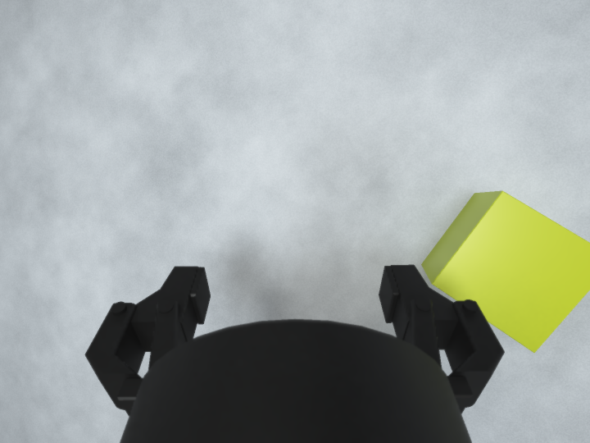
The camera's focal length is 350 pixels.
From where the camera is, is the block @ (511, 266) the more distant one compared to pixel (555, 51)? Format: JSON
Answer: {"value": false}
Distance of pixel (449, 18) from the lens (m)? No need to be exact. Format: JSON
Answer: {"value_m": 0.18}
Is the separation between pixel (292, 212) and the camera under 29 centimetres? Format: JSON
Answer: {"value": true}
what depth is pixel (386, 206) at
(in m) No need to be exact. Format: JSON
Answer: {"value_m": 0.20}
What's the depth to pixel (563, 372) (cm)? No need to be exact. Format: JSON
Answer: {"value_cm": 18}
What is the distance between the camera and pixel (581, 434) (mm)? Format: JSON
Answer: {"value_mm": 177}
